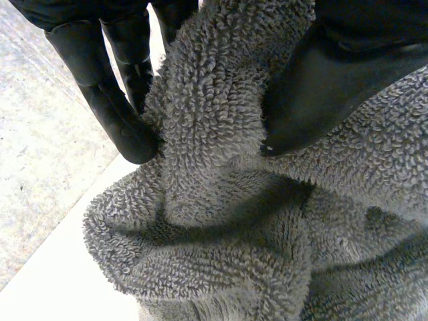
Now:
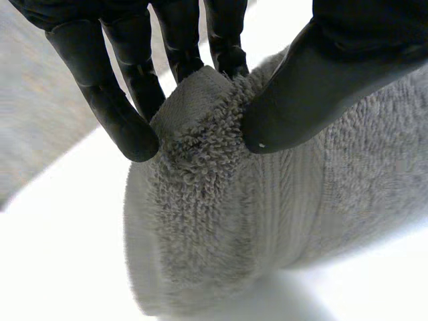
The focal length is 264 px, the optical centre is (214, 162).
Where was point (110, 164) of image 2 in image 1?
[48, 302]
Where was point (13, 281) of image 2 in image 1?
out of view
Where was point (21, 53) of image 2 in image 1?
out of view
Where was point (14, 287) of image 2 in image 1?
out of view
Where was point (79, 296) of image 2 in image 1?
out of view
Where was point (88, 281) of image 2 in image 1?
out of view
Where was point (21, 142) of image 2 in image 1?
out of view
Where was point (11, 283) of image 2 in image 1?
out of view
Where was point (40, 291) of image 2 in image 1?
out of view
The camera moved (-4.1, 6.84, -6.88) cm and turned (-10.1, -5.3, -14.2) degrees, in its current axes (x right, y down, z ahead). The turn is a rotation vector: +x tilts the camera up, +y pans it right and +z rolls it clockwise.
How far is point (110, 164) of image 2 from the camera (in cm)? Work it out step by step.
Same point in image 1: (48, 302)
Lens distortion: small
With the camera's turn undone = (48, 302) rotated by (10.1, 5.3, 14.2) degrees = (68, 206)
Parallax in x = 68 - 110 = -42 px
Pixels from centre = 68 - 214 = -146 px
Depth = (focal length × move right - pixels from centre × move ahead) / parallax = (264 × (-4.1) - (-146) × (-6.88)) / (-42) = (-1082.4 - 1004.48) / (-42) = -2086.88 / (-42) = 49.7 cm
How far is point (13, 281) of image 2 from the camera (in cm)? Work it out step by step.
Same point in image 1: out of view, so can't triangulate
Estimated depth ≈ 38.4 cm
